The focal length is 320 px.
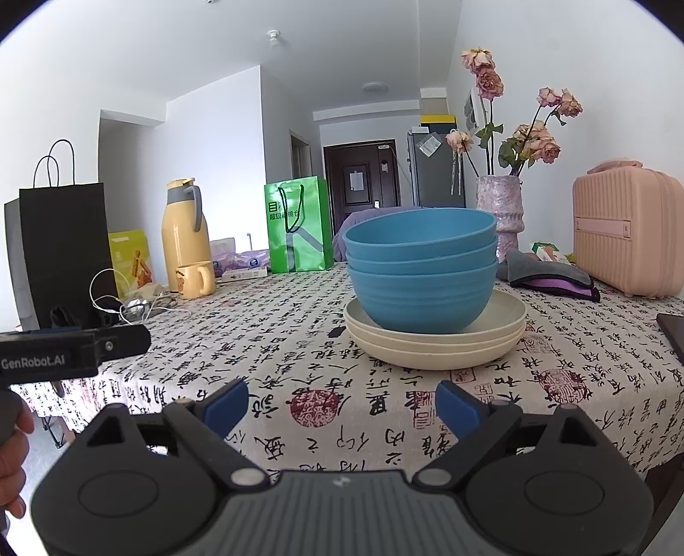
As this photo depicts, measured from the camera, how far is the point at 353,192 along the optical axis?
5001 millimetres

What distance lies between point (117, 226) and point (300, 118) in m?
2.975

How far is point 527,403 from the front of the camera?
0.684ft

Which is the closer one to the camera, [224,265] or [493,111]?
[224,265]

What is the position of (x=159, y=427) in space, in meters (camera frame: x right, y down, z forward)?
(-0.053, 0.034, 0.076)

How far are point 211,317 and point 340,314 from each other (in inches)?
8.97

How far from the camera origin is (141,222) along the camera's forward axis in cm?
336.5

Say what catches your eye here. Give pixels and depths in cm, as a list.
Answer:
- bowls [421,274]: 23.5 cm

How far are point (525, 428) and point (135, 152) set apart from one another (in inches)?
180.83

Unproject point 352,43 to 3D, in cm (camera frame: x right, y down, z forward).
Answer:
(8.9, -261.8, 232.8)

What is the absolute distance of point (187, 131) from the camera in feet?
9.619

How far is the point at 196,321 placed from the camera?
0.498 m

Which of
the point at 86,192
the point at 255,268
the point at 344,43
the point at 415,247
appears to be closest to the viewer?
the point at 415,247

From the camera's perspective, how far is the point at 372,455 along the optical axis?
236 mm

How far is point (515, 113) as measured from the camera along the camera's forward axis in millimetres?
1237

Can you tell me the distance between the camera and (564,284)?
0.452 meters

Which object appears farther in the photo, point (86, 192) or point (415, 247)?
point (86, 192)

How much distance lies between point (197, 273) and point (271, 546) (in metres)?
0.731
